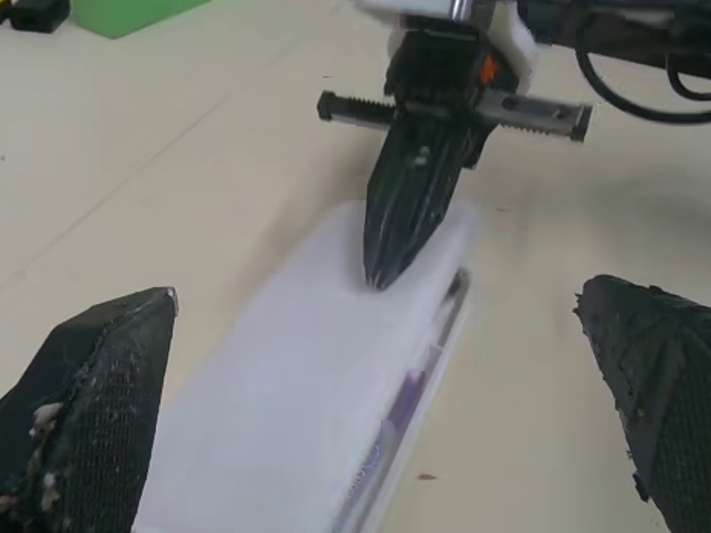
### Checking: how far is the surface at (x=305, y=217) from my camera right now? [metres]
0.362 m

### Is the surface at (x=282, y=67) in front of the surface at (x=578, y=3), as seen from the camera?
nope

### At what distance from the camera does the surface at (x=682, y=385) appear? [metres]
0.076 m

